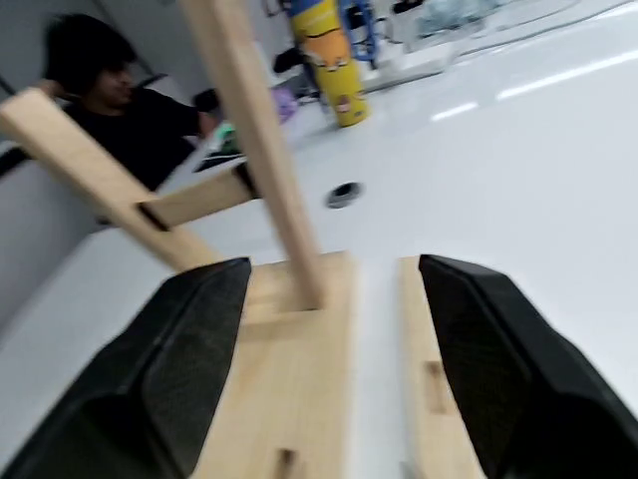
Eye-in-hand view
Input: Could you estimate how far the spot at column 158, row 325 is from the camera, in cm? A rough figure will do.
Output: In this image, the depth of the spot at column 158, row 325 is roughly 6cm.
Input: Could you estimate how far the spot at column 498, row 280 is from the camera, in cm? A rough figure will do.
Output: In this image, the depth of the spot at column 498, row 280 is roughly 7cm.
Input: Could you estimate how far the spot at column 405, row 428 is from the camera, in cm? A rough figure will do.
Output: In this image, the depth of the spot at column 405, row 428 is roughly 17cm.
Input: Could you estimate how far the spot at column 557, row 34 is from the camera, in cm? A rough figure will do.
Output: In this image, the depth of the spot at column 557, row 34 is roughly 50cm.
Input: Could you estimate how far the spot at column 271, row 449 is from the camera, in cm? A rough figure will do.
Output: In this image, the depth of the spot at column 271, row 449 is roughly 19cm.
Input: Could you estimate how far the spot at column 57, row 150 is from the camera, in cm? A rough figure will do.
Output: In this image, the depth of the spot at column 57, row 150 is roughly 19cm.
